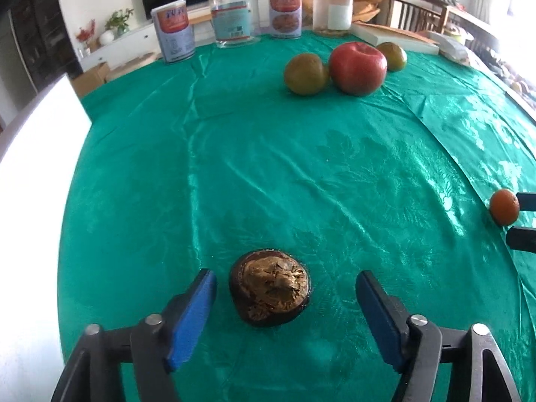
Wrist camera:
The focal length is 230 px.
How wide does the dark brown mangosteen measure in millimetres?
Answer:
I'd put it at 40 mm.
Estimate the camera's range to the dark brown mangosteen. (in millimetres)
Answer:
It's roughly 103 mm from the lens.
